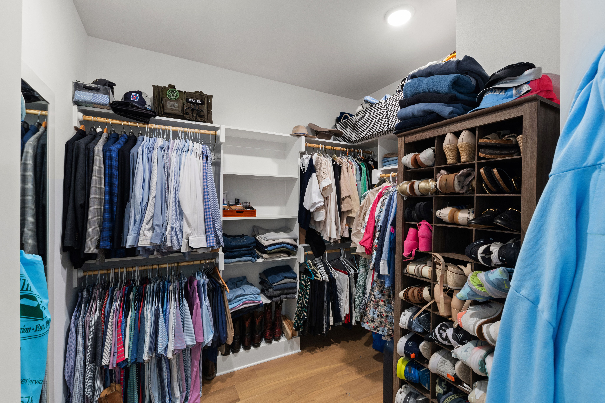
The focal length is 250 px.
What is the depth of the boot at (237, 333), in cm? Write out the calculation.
Opposite edges: (238, 317), (234, 353)
Physical size ≈ 33.3 cm
Size in pixels = √((238 - 234)² + (353 - 317)²) = 36 px
Depth = focal length · physical size / size in pixels = 250 · 33.3 / 36 = 231.2 cm
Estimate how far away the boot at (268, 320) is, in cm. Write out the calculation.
Opposite edges: (268, 302), (268, 343)
Physical size ≈ 40.6 cm
Size in pixels = 343 - 302 = 41 px
Depth = focal length · physical size / size in pixels = 250 · 40.6 / 41 = 247.6 cm
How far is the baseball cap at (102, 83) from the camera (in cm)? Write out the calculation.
Opposite edges: (91, 82), (112, 93)
Physical size ≈ 17.7 cm
Size in pixels = √((112 - 91)² + (93 - 82)²) = 24 px
Depth = focal length · physical size / size in pixels = 250 · 17.7 / 24 = 184.4 cm
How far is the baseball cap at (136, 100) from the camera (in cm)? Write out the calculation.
Opposite edges: (121, 97), (152, 109)
Physical size ≈ 24.7 cm
Size in pixels = √((152 - 121)² + (109 - 97)²) = 33 px
Depth = focal length · physical size / size in pixels = 250 · 24.7 / 33 = 187.1 cm
